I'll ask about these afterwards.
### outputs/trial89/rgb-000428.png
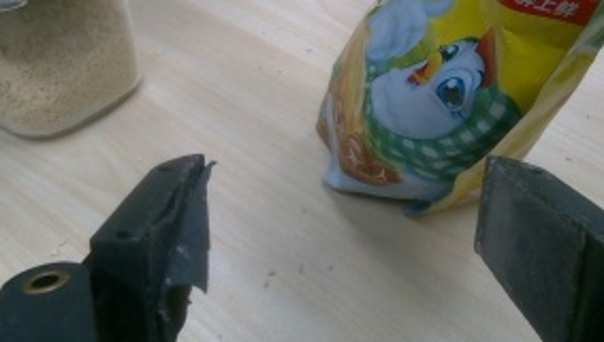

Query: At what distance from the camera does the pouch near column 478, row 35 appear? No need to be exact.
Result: about 5 inches
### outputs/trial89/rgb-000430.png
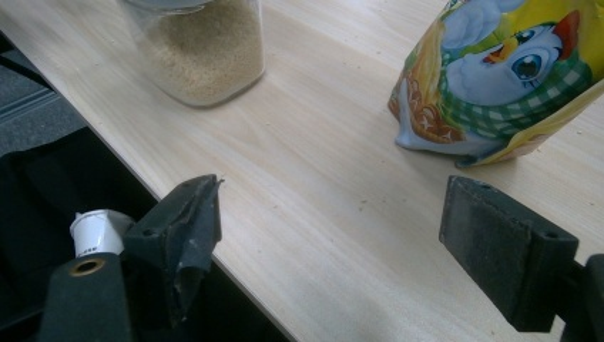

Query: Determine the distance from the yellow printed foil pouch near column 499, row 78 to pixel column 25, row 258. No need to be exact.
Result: about 13 inches
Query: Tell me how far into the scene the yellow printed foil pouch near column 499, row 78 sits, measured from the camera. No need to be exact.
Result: about 5 inches
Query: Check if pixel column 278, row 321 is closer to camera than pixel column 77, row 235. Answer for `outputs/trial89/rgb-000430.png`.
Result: yes
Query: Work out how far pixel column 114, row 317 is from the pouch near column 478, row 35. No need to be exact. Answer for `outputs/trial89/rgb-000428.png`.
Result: about 4 inches
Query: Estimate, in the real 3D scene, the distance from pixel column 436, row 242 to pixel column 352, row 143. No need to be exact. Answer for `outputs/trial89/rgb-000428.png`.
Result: about 2 inches
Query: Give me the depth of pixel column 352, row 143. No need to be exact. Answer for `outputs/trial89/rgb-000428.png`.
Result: about 7 inches
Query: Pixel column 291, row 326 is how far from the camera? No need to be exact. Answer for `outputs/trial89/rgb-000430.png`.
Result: about 5 inches
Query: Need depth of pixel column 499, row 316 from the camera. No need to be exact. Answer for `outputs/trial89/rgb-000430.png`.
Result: about 5 inches
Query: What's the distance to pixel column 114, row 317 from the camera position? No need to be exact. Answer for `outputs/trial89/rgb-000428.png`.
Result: about 3 inches
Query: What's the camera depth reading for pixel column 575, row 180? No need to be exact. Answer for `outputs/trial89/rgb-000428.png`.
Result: about 9 inches
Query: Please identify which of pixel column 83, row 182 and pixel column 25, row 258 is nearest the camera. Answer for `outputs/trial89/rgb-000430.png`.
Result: pixel column 25, row 258
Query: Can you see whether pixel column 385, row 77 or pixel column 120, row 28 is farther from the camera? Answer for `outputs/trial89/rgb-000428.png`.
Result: pixel column 120, row 28
